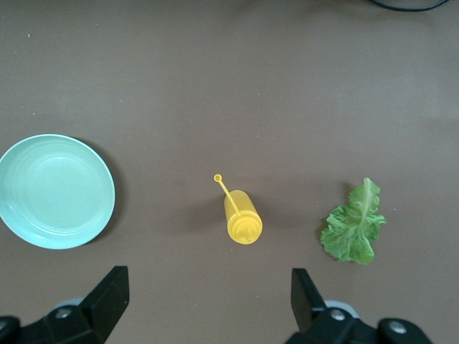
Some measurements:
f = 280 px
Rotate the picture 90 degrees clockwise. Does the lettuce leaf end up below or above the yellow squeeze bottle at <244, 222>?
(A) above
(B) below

(B)

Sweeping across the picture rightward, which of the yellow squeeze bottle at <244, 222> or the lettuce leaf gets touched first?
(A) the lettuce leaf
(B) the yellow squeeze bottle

(B)

